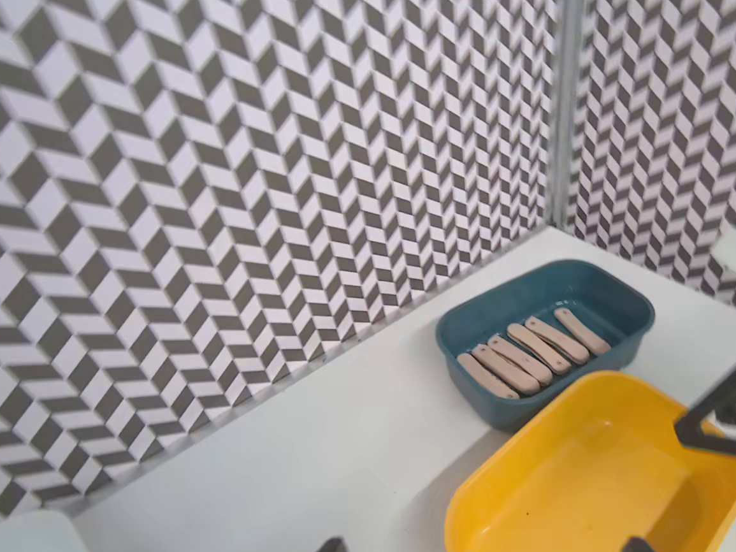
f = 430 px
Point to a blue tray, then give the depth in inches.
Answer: (519, 295), 21.4 in
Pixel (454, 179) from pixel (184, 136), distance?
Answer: roughly 14.0 in
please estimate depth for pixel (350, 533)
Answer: roughly 15.0 in
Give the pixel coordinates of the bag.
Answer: I don't see the bag anywhere in the frame.
